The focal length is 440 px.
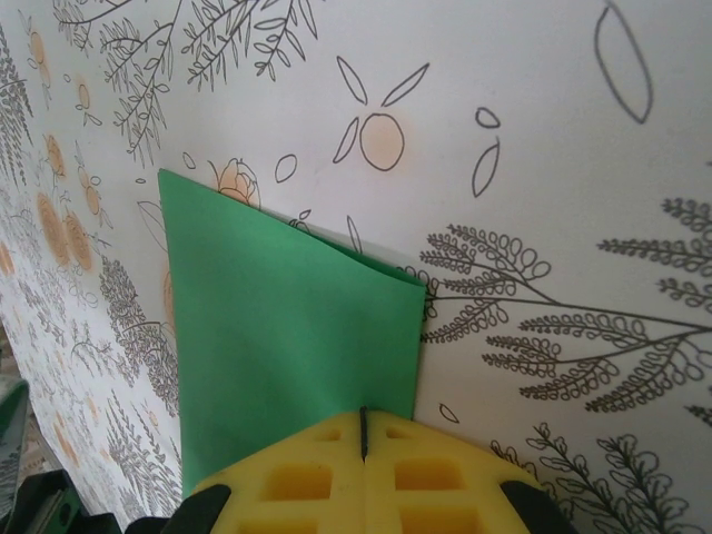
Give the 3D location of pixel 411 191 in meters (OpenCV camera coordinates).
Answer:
(0.008, -0.012, 0.070)

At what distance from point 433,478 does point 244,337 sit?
0.06m

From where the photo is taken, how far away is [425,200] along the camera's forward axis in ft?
0.23

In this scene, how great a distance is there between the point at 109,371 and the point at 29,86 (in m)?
0.14

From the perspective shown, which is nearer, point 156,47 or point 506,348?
point 506,348

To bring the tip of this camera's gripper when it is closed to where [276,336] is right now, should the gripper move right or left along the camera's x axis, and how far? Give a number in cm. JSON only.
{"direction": "left", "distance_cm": 2.1}

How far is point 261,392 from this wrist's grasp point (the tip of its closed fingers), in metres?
0.04

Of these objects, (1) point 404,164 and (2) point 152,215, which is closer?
(1) point 404,164

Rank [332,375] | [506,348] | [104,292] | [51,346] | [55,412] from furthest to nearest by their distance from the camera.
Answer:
[55,412], [51,346], [104,292], [332,375], [506,348]

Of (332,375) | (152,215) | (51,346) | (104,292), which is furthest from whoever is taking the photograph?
(51,346)

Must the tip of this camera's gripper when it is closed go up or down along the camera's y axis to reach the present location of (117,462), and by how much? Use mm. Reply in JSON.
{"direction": "down", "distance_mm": 95}

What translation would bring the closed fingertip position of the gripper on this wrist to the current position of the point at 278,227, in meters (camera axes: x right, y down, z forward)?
(-0.019, -0.044, 0.001)

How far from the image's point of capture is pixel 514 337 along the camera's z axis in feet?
0.21

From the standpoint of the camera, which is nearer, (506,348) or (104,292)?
(506,348)

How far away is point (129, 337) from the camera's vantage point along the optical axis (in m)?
0.19

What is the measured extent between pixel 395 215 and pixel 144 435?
213mm

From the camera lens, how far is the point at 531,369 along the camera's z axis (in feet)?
0.21

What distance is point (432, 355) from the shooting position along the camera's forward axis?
0.251ft

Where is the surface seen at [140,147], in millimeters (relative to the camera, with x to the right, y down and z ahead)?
(-66, -36, 131)

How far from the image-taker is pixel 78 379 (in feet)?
0.98

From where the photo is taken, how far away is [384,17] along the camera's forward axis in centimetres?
6.4

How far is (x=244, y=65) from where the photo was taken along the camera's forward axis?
0.09 meters

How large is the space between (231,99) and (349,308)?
0.05 meters

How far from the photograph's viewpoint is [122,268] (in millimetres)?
172

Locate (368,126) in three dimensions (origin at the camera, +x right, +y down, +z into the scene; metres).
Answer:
(0.002, -0.023, 0.072)

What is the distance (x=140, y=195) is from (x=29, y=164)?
5.35 inches
